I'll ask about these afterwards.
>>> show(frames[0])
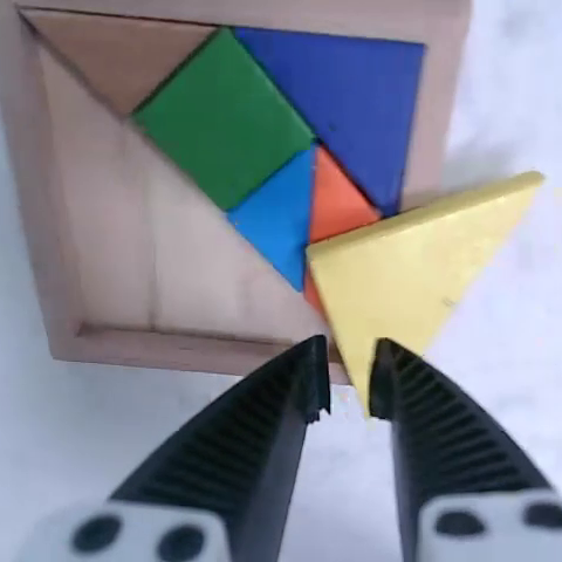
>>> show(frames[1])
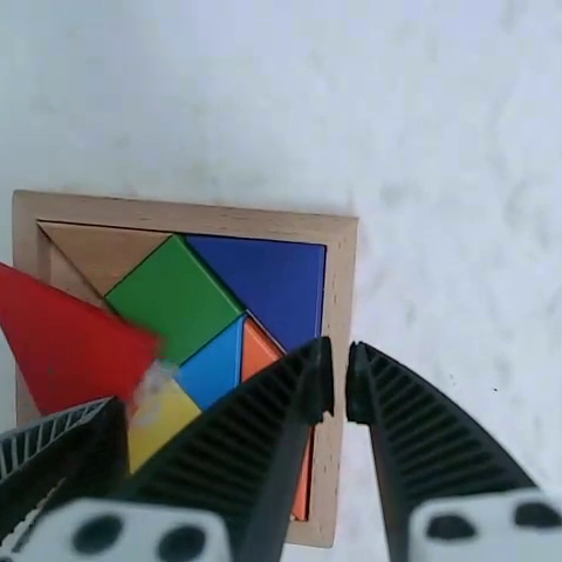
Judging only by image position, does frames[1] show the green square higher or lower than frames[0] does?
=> Lower
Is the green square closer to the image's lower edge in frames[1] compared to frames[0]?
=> Yes
